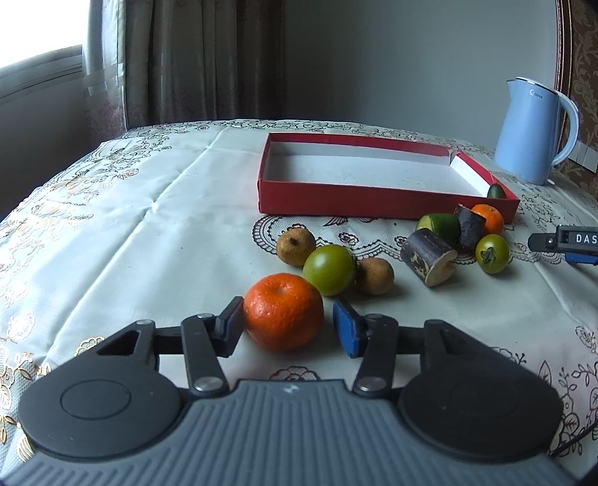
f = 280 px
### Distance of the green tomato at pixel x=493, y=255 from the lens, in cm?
Around 18.8cm.

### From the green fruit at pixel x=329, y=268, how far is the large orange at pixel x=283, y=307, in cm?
Around 5.2cm.

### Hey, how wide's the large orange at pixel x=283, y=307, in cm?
About 3.9cm.

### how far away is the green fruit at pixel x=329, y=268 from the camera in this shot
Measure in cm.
Approximately 17.0cm.

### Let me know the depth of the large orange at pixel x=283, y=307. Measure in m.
The depth is 0.127m.

